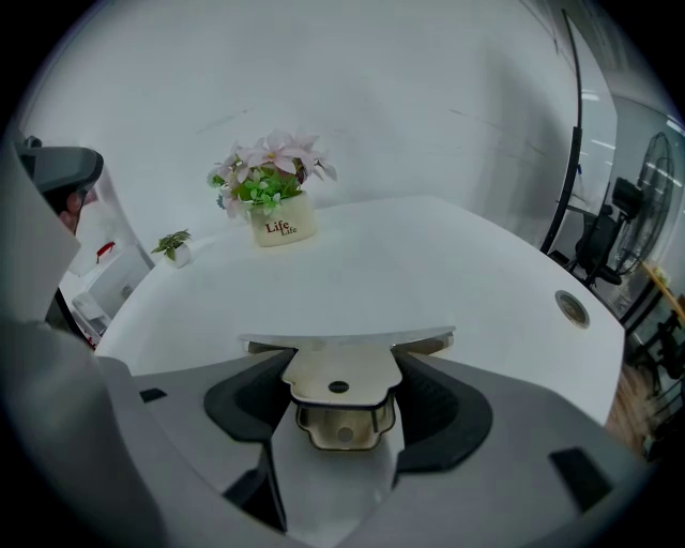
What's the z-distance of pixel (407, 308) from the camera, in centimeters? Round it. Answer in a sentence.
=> In camera coordinates, pixel (407, 308) has a depth of 15 cm.
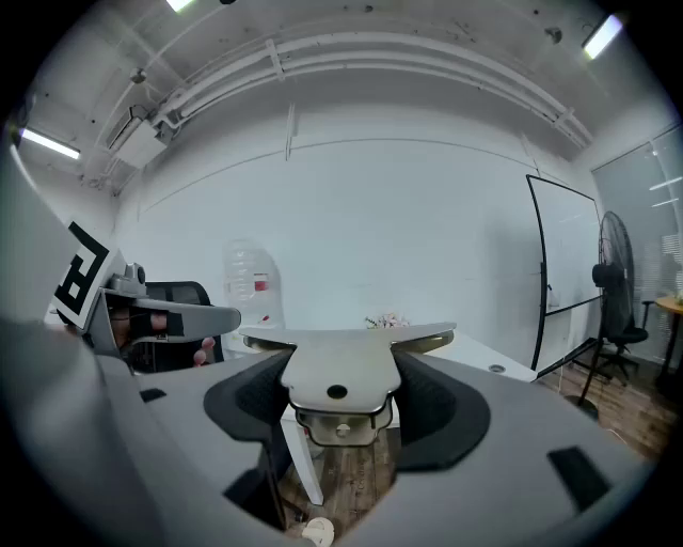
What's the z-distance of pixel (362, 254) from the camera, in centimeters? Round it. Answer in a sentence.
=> In camera coordinates, pixel (362, 254) has a depth of 101 cm.
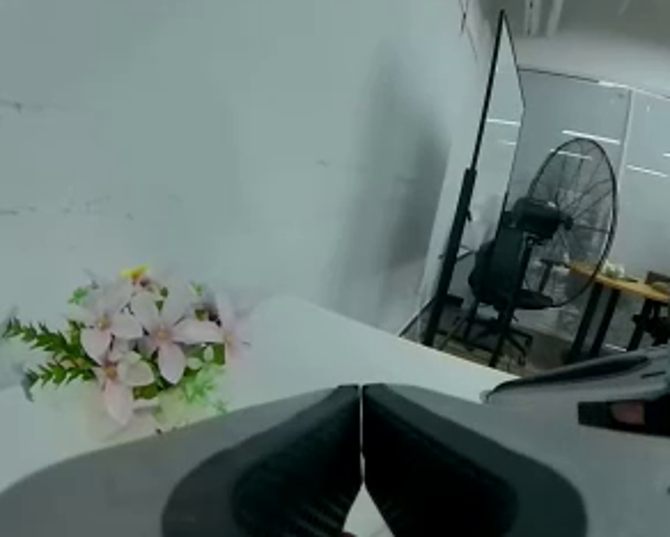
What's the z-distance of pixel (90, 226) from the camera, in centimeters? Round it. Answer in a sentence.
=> In camera coordinates, pixel (90, 226) has a depth of 41 cm.
